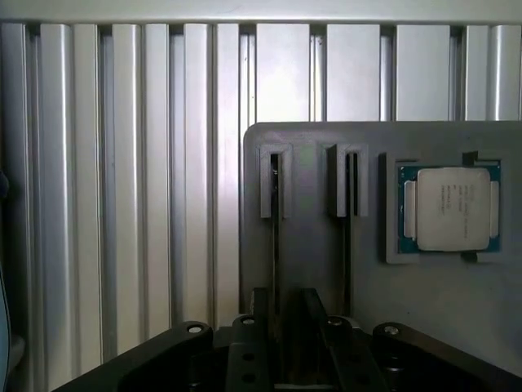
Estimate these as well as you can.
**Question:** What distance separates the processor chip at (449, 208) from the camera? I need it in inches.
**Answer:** Approximately 6.3 in.

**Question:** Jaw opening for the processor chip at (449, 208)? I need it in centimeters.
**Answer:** 5.0 cm or so.

